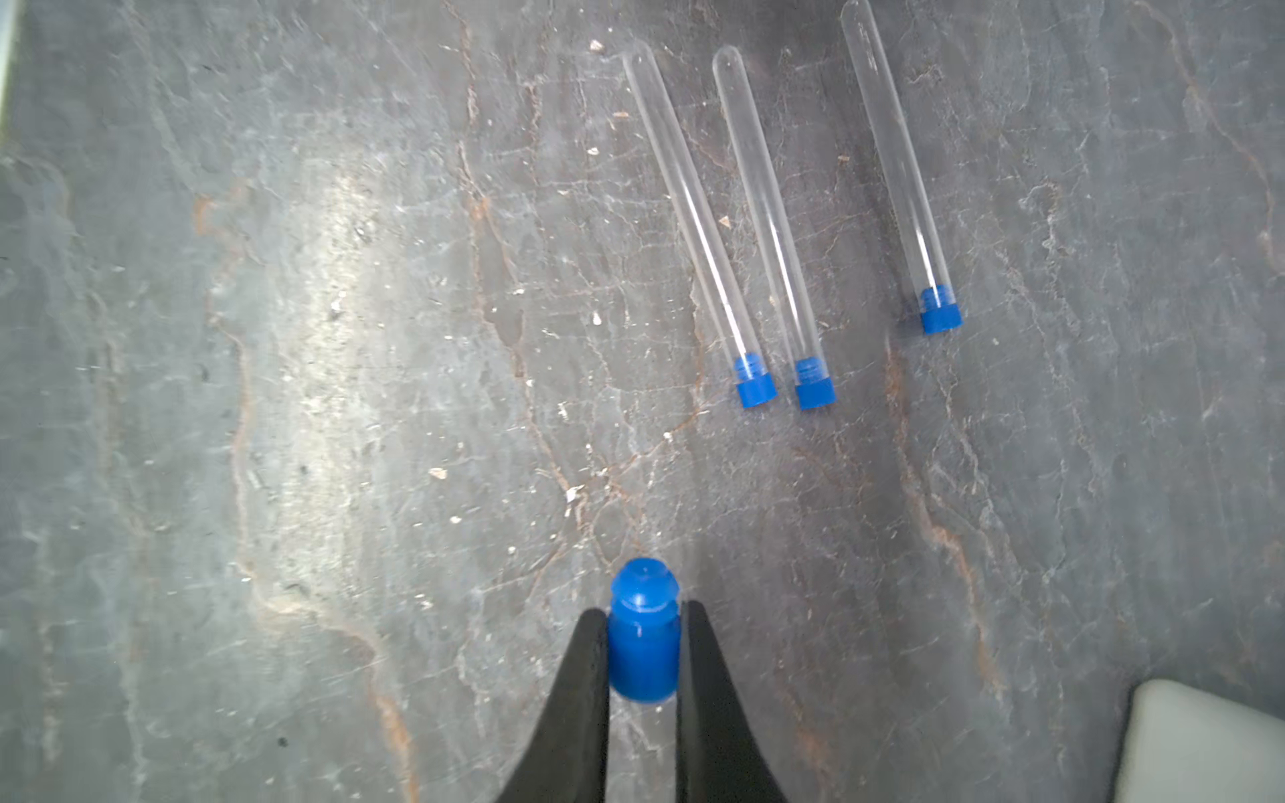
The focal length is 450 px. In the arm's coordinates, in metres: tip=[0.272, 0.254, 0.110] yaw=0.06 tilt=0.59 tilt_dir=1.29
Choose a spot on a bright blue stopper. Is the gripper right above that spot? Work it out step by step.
Bright blue stopper: at (643, 636)
Where the gripper would land: (635, 645)
Gap right in the picture: about -0.001 m
Gap up in the picture: about 0.005 m
Picture right, in the arm's axes = (cos(yaw), sin(yaw)) = (cos(0.06), sin(0.06)) = (0.998, 0.060)
Picture up, in the arm's axes = (-sin(yaw), cos(yaw)) = (-0.060, 0.998)
Move = gap right * picture right + gap up * picture up = -0.001 * (0.998, 0.060) + 0.005 * (-0.060, 0.998) = (-0.001, 0.005) m
New position = tip + move = (0.272, 0.254) + (-0.001, 0.005) = (0.271, 0.259) m
Length of the move = sqrt((-0.001)^2 + 0.005^2) = 0.005 m
Lined up (within 0.02 m)? 0.005 < 0.02, so yes
